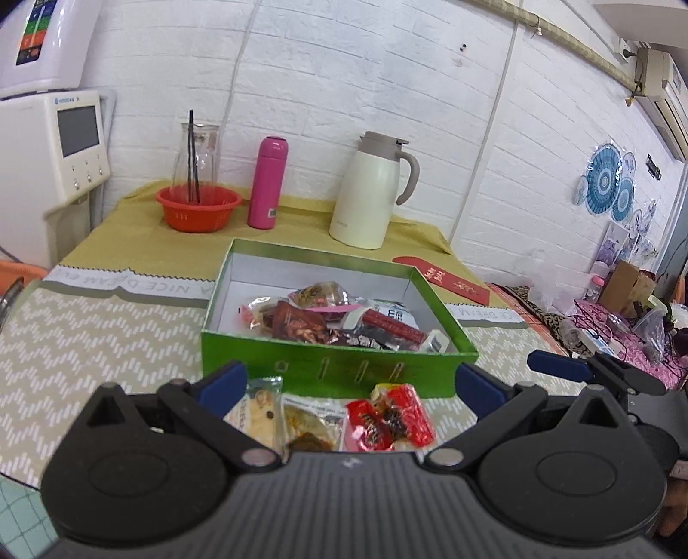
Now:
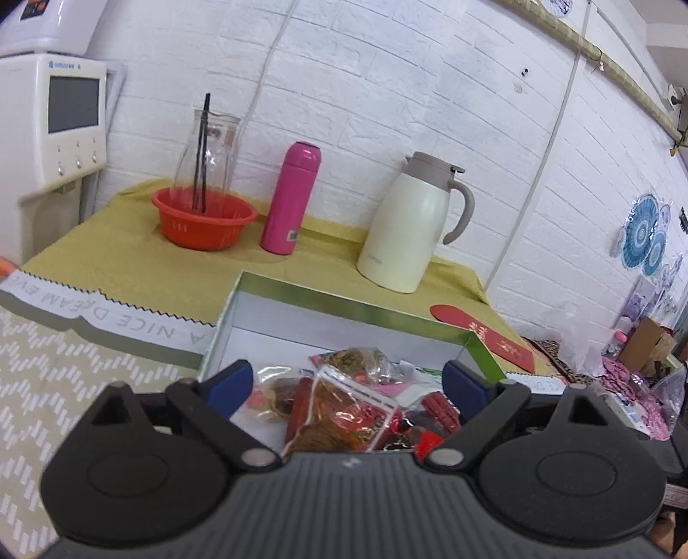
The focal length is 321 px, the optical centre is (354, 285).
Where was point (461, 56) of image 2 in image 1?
[401, 43]
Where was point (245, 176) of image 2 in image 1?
[229, 170]
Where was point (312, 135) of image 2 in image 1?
[280, 129]
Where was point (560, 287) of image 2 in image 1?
[524, 235]
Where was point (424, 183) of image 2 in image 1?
[375, 157]
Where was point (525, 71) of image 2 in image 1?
[463, 47]
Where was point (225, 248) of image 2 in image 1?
[219, 229]
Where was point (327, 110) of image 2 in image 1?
[289, 106]
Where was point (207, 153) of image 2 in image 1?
[196, 156]
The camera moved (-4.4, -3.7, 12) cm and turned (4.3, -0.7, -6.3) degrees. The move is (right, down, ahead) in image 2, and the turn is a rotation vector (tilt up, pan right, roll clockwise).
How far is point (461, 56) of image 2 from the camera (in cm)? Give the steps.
In image 1: (401, 43)
Lens distortion: too large to triangulate
Depth ≈ 52.0 cm
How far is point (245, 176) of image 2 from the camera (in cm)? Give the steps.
In image 1: (229, 170)
Lens distortion: too large to triangulate
Depth ≈ 56.4 cm
